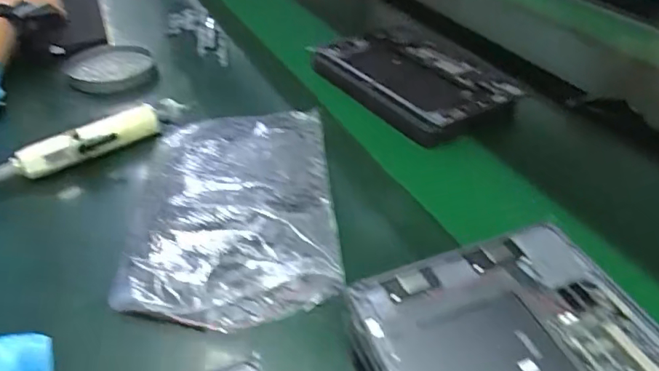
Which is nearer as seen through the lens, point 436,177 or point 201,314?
point 201,314

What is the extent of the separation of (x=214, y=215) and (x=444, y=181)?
26.4cm

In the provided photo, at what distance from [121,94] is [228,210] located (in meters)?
0.348

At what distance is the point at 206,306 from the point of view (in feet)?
1.279

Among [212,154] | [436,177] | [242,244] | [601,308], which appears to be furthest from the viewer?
[436,177]

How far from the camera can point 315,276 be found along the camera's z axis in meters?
0.412

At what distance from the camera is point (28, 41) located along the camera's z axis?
0.707 m

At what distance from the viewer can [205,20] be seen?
852 mm

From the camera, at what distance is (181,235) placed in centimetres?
42.5

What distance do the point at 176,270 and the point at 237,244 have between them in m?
0.054

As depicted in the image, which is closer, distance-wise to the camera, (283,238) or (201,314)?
(201,314)

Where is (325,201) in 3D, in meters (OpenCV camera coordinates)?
(-0.004, 0.015, 0.480)

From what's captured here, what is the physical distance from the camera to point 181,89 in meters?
0.707

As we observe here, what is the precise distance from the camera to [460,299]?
0.338 metres

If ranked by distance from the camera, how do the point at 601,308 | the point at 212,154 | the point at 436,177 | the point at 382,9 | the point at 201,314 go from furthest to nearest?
the point at 382,9
the point at 436,177
the point at 212,154
the point at 201,314
the point at 601,308

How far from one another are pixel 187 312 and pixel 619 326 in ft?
0.965

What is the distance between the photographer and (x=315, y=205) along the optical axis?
1.550 ft

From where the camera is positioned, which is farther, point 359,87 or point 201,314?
point 359,87

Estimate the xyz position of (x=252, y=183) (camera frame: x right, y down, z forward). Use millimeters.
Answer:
(-72, -2, 472)

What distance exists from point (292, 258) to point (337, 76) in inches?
13.19

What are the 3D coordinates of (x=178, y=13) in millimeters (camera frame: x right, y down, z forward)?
(-258, -294, 873)

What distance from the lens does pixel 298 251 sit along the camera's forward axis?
1.402 feet

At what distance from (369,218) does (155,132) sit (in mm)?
277
